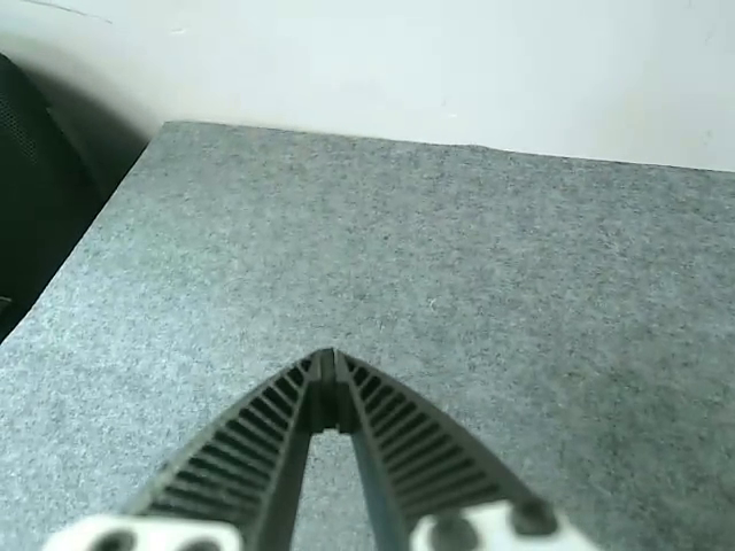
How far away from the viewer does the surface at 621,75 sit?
0.421 m
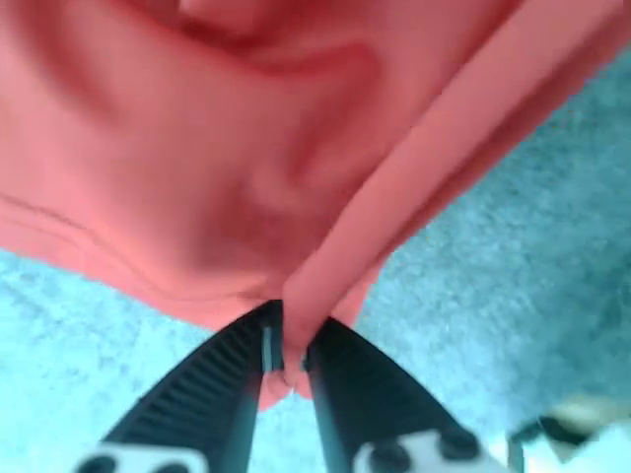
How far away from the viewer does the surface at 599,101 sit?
0.120 m
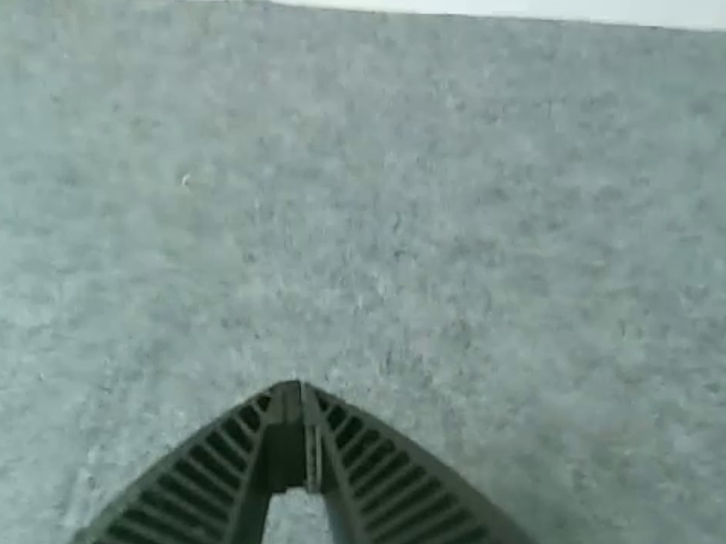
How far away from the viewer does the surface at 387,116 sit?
0.403 m
